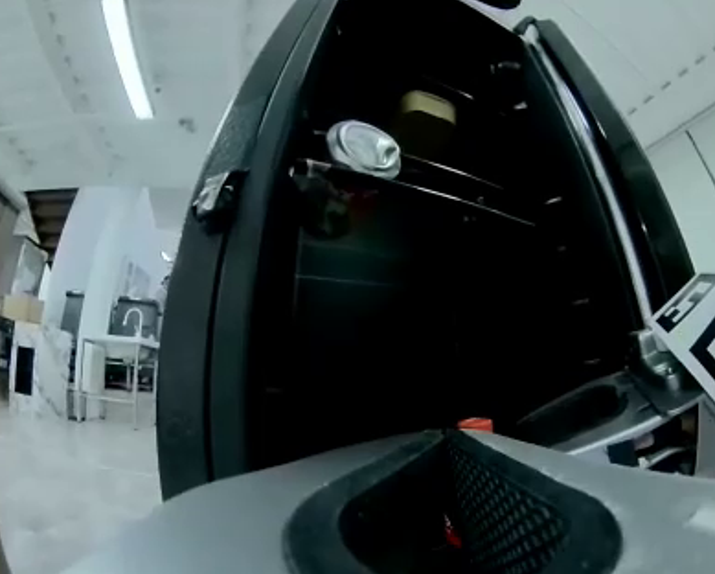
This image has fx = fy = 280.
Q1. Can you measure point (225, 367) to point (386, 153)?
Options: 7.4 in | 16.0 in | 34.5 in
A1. 7.4 in

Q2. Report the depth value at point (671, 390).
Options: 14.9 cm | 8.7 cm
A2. 8.7 cm

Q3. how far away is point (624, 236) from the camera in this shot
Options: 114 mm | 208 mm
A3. 208 mm

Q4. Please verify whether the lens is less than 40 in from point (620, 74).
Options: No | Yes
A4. No

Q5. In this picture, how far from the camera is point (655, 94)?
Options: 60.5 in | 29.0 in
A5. 60.5 in

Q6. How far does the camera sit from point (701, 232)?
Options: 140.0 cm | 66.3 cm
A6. 140.0 cm

